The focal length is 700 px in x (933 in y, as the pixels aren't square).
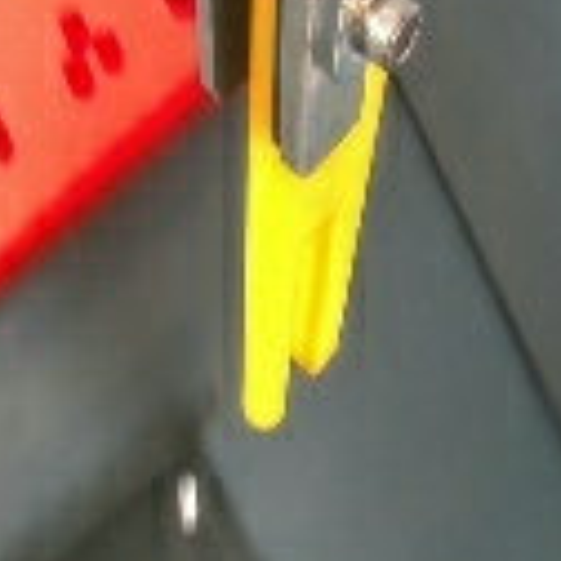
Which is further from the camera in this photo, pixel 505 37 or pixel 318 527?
pixel 505 37

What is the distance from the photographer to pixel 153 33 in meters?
0.379

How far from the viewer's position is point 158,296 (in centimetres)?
40.6

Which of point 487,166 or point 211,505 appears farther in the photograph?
point 487,166

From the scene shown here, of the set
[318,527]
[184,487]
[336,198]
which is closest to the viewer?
[336,198]

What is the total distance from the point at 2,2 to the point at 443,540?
1.133ft

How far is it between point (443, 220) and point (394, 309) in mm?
62

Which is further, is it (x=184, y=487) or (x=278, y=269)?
(x=184, y=487)

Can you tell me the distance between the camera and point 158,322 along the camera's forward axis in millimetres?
403

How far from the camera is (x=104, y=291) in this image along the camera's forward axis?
397 mm

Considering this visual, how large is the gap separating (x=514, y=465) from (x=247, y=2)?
37.2 cm

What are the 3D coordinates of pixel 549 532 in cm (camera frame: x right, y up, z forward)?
(17.1, -12.0, 45.6)

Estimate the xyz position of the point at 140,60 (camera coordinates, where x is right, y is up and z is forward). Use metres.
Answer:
(-0.077, 0.091, 0.374)

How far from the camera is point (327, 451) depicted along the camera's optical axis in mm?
421

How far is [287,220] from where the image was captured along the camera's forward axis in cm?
18.1

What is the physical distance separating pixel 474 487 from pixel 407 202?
14.2 cm

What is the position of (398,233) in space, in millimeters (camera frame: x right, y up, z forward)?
(77, 23, 461)

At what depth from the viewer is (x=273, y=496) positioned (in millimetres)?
407

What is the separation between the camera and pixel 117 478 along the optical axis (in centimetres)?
38.2

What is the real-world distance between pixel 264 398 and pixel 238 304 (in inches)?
7.21

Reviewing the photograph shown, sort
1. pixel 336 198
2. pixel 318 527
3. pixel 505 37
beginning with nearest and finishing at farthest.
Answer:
pixel 336 198, pixel 318 527, pixel 505 37

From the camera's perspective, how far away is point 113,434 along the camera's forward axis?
385 mm

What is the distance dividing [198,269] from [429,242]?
15.7cm
